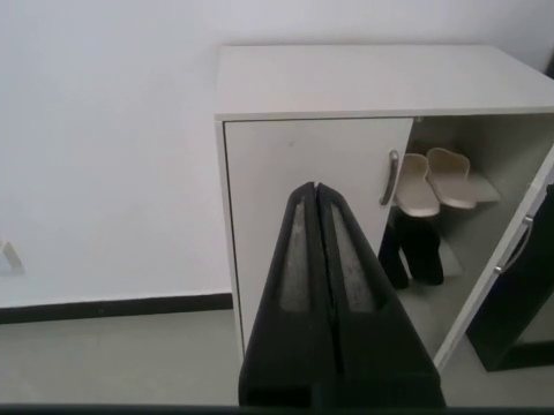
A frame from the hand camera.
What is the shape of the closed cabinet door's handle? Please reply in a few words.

A slightly curved bar

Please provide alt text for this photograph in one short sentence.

A dark gripper faces a white cabinet with one door open, revealing footwear on its shelves.

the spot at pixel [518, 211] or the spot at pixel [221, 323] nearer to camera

Looks like the spot at pixel [518, 211].

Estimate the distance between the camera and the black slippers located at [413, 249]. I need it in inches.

It's 34.8 inches away.

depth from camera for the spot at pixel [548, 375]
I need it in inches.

Somewhere near 43.2 inches.

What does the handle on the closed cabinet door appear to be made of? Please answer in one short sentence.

The handle appears to be made of metal.

